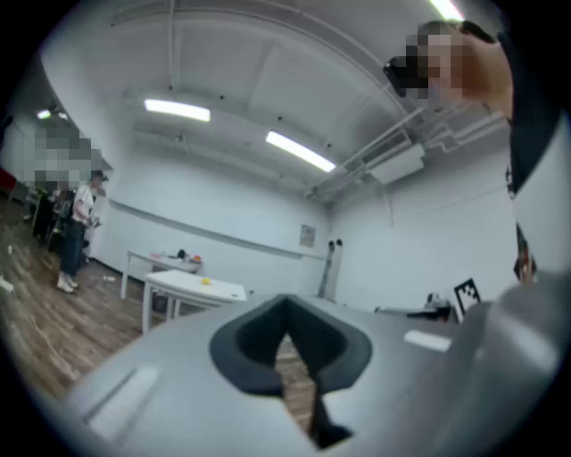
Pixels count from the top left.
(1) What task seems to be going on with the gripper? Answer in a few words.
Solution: Unclear; the gripper is empty
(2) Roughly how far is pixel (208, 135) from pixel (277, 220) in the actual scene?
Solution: 2.45 metres.
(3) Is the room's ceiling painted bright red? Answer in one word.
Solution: No
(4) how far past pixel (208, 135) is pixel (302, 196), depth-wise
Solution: 1.29 metres.
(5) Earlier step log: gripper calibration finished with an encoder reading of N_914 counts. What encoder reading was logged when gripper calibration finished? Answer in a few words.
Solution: N_914 counts
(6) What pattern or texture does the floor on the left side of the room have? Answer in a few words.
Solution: Brown wood-plank look
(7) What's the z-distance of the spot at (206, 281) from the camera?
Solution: 1.12 metres.
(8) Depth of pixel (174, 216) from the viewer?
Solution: 2.28 metres.
